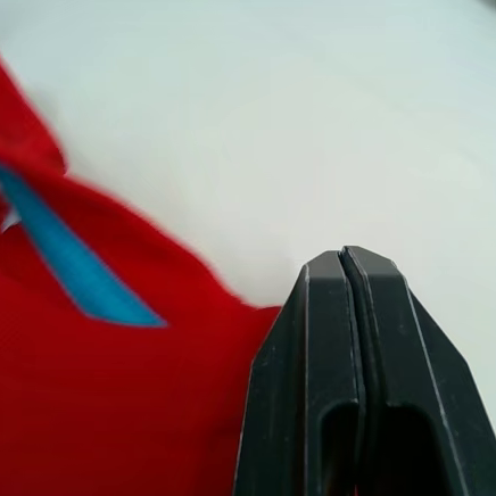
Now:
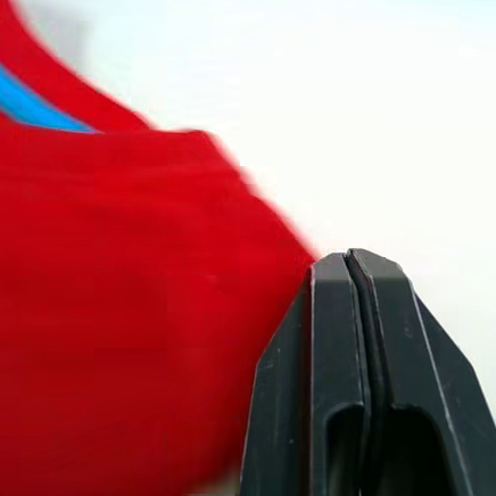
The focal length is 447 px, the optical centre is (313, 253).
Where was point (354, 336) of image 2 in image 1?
on the gripper
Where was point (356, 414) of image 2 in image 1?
on the gripper
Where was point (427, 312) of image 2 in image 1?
on the gripper
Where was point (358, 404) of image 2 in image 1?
on the gripper
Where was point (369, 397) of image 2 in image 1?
on the gripper
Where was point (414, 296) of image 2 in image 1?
on the gripper
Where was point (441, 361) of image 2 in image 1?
on the gripper
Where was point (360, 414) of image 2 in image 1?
on the gripper
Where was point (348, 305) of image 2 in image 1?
on the gripper
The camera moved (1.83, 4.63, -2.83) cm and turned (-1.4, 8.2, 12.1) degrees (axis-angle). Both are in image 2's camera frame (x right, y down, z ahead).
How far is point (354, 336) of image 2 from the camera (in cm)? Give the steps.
In image 1: it moves with the camera, so can't triangulate
Estimated depth ≈ 6.3 cm
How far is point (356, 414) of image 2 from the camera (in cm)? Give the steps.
In image 1: it moves with the camera, so can't triangulate
Estimated depth ≈ 5.5 cm
